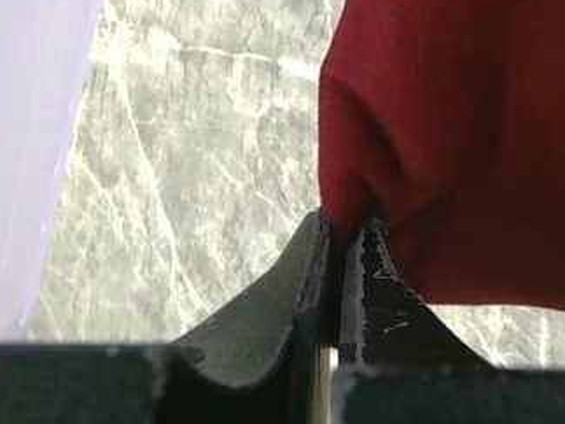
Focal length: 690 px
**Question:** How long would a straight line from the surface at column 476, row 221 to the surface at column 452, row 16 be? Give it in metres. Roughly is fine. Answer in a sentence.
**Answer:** The surface at column 476, row 221 and the surface at column 452, row 16 sit about 0.05 metres from each other.

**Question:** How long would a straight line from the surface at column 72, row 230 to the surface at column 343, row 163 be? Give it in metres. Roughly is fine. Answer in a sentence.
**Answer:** The surface at column 72, row 230 and the surface at column 343, row 163 sit about 0.37 metres from each other.

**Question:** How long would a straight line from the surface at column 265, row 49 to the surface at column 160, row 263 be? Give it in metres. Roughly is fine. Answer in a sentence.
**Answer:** The surface at column 265, row 49 and the surface at column 160, row 263 sit about 0.15 metres from each other.

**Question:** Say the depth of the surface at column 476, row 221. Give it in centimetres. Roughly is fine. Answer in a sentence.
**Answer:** In this image, the depth of the surface at column 476, row 221 is roughly 16 centimetres.

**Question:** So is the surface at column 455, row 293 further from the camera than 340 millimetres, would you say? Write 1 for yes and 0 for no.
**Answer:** 0

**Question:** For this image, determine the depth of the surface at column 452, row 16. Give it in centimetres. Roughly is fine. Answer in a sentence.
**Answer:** Looking through the camera, the surface at column 452, row 16 is about 13 centimetres away.

